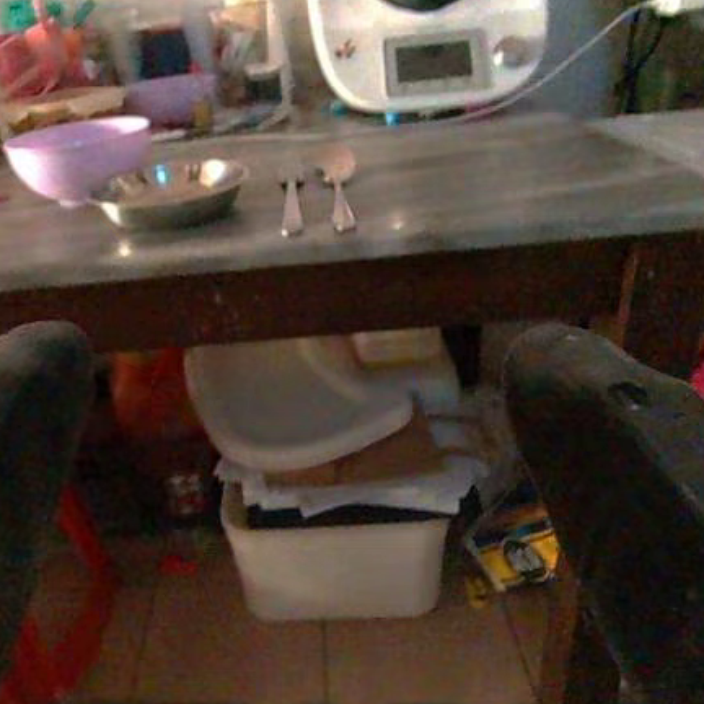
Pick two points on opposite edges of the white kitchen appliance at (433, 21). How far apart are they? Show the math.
Actual size ≈ 27.9 cm
Edges: (312, 21), (546, 21)
Size in pixels = 546 − 312 = 234 px
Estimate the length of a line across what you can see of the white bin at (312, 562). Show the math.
Actual size ≈ 30.6 cm
Edges: (233, 550), (439, 582)
Size in pixels = √((439 − 233)² + (582 − 550)²) = 208 px
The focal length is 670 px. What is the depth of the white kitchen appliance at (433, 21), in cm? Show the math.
Depth = focal length × actual size ÷ size in pixels = 670 × 27.9 ÷ 234 = 79.9 cm
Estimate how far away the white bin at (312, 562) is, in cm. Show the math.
Depth = focal length × actual size ÷ size in pixels = 670 × 30.6 ÷ 208 = 98.6 cm
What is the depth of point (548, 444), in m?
0.09
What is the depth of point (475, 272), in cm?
47.2
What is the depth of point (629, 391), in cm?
7.6
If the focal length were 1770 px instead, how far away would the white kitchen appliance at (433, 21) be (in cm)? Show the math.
Depth = focal length × actual size ÷ size in pixels = 1770 × 27.9 ÷ 234 = 211.0 cm
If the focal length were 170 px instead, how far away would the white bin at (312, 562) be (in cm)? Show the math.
Depth = focal length × actual size ÷ size in pixels = 170 × 30.6 ÷ 208 = 25.0 cm
